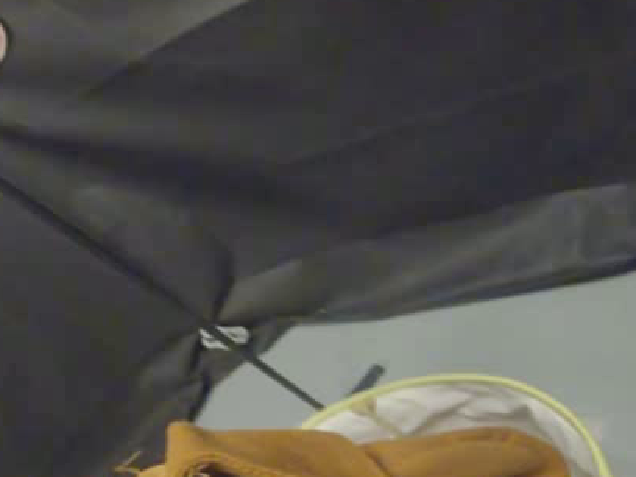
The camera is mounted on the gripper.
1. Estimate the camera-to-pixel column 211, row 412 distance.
Looks like 111.8cm.
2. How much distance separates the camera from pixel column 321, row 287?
It's 97.8cm away.
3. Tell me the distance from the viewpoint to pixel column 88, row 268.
I'd estimate 82.4cm.
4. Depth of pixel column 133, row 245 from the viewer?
It's roughly 81.9cm from the lens.
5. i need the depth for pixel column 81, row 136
Around 66.8cm.
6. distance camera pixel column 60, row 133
Depth: 65.7cm.
